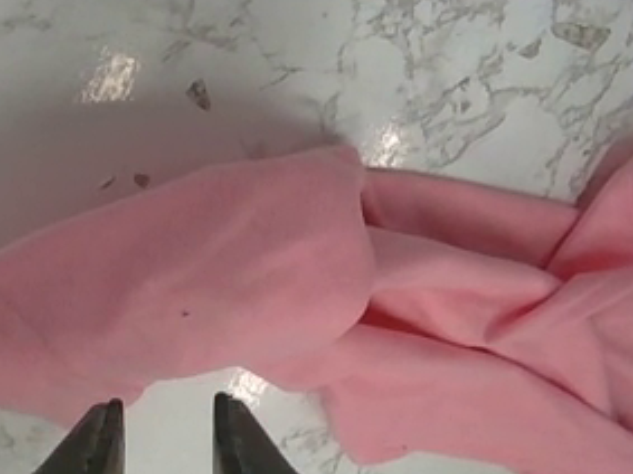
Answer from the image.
Which of these is closer to the viewer: the surface at (495, 135) or the surface at (150, 34)?
Options: the surface at (150, 34) | the surface at (495, 135)
the surface at (150, 34)
Distance to the surface at (428, 155) exceeds distance to the surface at (312, 171) by how much?
Options: 9.1 centimetres | 6.1 centimetres
6.1 centimetres
Judge whether the surface at (620, 311) lies more than 80 centimetres away from the camera.
Options: No | Yes
No
